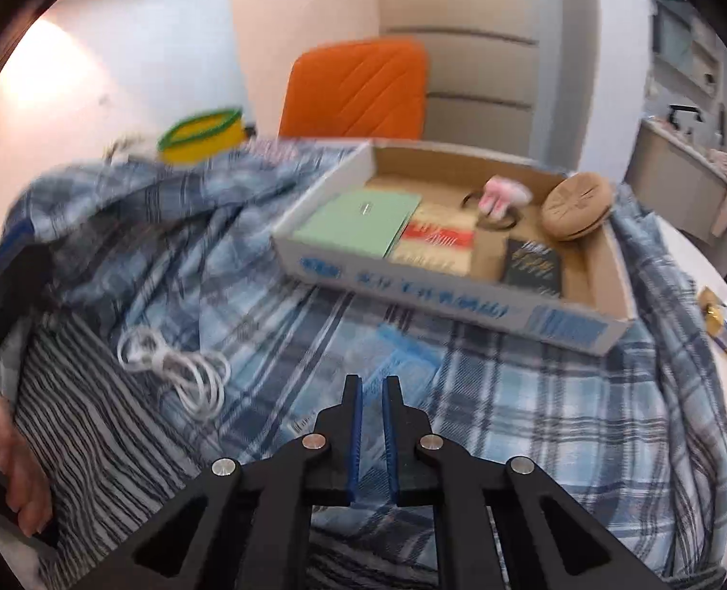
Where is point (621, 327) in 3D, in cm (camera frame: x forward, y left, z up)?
(12.0, -14.9, -1.7)

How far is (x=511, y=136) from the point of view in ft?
2.699

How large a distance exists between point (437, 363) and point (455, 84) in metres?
0.980

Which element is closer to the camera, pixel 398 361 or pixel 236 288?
pixel 398 361

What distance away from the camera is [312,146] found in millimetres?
412

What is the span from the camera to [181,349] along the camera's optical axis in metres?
0.178

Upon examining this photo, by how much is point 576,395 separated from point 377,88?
1.670 ft

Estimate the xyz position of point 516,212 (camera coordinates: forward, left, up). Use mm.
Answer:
(249, -146, 81)

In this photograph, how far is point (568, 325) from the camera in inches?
5.50

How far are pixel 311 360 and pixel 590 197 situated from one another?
25.0 cm

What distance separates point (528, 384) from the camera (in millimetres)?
145

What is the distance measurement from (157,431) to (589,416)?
234mm

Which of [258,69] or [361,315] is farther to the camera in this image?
[258,69]

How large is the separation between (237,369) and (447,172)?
270 mm

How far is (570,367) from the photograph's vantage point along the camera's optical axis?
5.72 inches

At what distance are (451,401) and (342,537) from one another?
9.0 cm

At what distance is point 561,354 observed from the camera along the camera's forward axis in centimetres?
15.2

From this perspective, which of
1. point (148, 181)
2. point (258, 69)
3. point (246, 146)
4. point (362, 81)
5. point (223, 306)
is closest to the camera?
point (223, 306)

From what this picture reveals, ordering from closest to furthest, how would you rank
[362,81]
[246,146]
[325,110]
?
[246,146] → [362,81] → [325,110]

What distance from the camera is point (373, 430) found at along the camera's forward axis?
0.386 ft

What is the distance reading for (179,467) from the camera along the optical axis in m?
0.092

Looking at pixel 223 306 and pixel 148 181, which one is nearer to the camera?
pixel 223 306

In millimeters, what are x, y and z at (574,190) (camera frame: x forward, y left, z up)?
(205, -191, 99)
